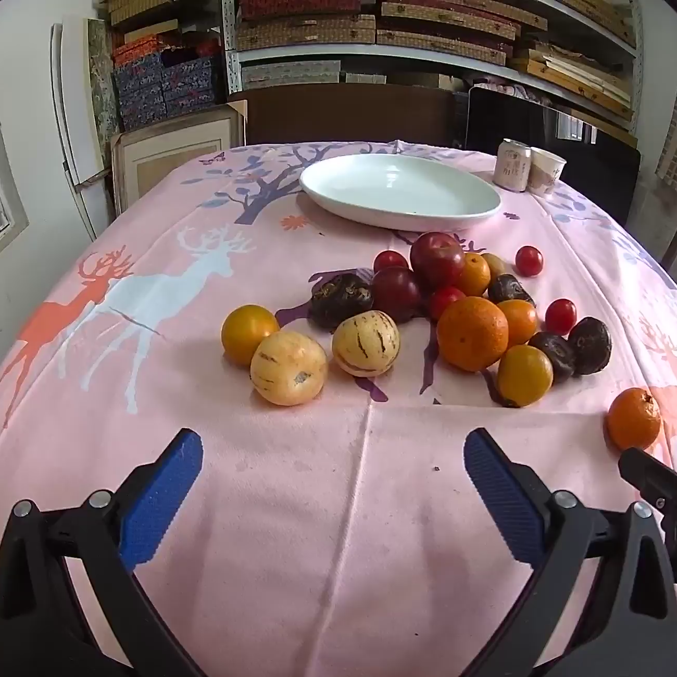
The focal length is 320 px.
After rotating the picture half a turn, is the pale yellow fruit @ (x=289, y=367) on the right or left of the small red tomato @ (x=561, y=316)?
right
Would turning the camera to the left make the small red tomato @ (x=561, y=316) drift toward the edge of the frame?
yes
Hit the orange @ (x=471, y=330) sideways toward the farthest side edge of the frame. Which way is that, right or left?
left
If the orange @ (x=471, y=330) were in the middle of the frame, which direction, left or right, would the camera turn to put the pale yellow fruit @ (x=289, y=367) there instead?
left
